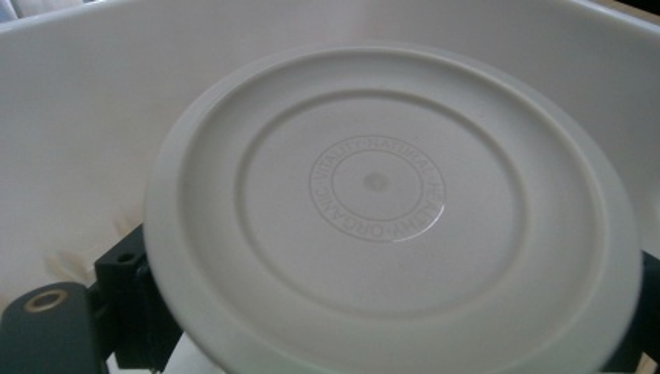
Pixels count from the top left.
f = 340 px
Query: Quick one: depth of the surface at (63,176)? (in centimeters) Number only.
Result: 10.7
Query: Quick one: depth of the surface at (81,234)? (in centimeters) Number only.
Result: 12.3
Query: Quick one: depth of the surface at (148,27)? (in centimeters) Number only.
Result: 9.9
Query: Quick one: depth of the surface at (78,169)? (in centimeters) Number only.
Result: 10.9
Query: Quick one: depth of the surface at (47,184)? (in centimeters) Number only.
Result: 10.6
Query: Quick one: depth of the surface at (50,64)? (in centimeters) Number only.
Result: 8.9
